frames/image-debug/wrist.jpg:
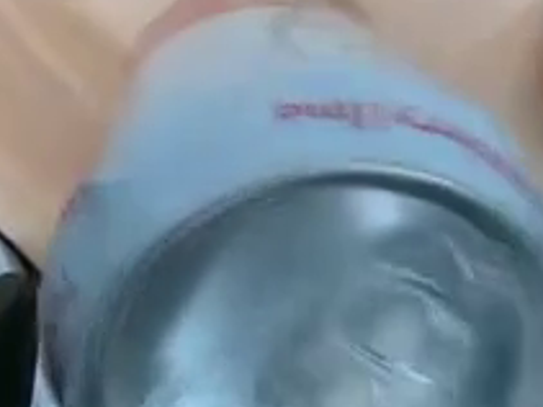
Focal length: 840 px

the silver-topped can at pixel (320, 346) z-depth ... 3.5 inches
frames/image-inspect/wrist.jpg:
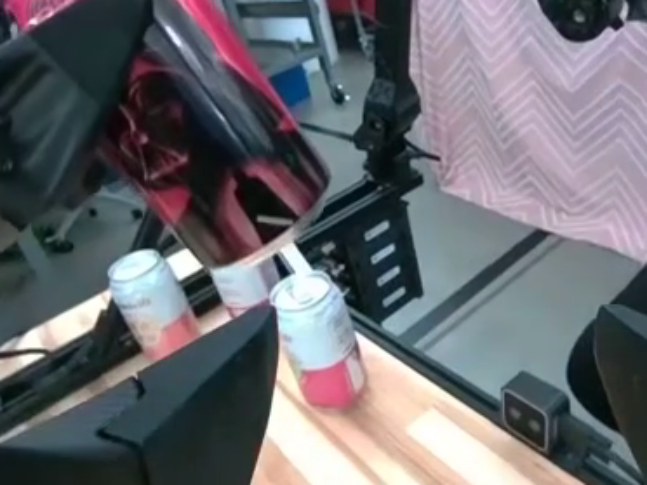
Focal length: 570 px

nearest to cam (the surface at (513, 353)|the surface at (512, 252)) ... the surface at (513, 353)
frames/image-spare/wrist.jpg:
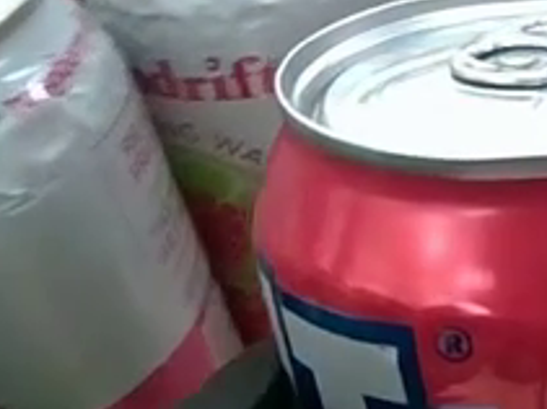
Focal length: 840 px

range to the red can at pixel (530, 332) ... 2.9 inches
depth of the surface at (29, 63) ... 5.6 inches
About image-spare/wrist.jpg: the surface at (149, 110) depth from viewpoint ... 7.1 inches
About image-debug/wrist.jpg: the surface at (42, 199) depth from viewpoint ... 8.0 inches
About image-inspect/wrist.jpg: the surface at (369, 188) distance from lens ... 34.8 inches
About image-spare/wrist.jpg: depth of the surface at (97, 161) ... 6.0 inches
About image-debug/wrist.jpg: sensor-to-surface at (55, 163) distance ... 7.9 inches
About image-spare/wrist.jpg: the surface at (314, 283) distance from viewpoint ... 3.3 inches
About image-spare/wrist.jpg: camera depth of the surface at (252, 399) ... 3.4 inches
